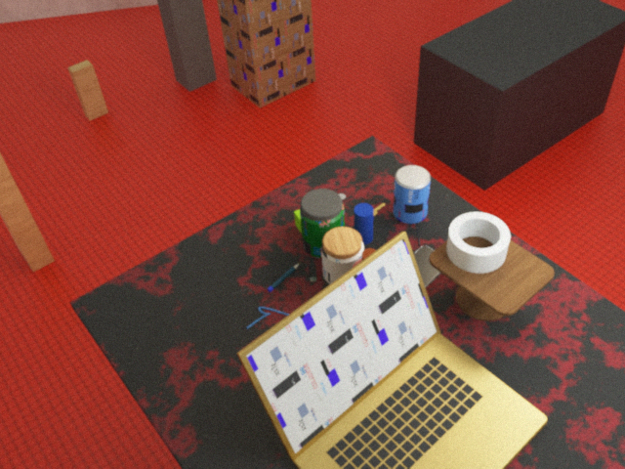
Guess how far the can @ (411,193) is from the lens. I need it in metres.
It's roughly 1.37 m from the lens.
Judging from the image, how far is the laptop @ (383,379) from the jar @ (319,218), in metres?
Somewhere around 0.34 m.
Camera distance of the jar @ (319,218), in metres?
Looks like 1.29 m.
what is distance of the surface at (401,244) to the camera
I need it in metres.
About 1.13 m.
How far is the laptop @ (383,379) from me, looking through this camera, in metres?
The camera is 1.16 m from the laptop @ (383,379).
